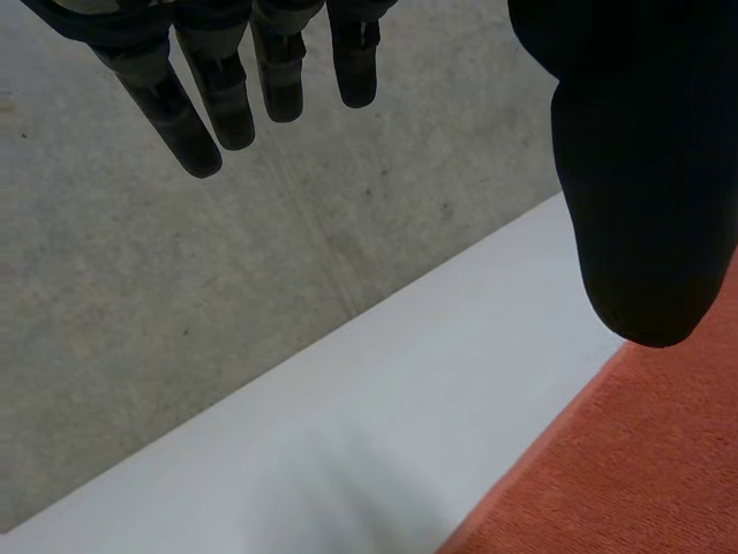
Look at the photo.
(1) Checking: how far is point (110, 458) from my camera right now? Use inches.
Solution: 21.3 in.
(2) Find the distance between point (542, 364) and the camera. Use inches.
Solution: 13.3 in.
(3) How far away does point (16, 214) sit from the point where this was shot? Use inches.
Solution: 19.2 in.
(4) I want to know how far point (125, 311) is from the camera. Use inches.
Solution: 21.2 in.
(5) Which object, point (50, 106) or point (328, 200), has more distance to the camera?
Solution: Point (328, 200).
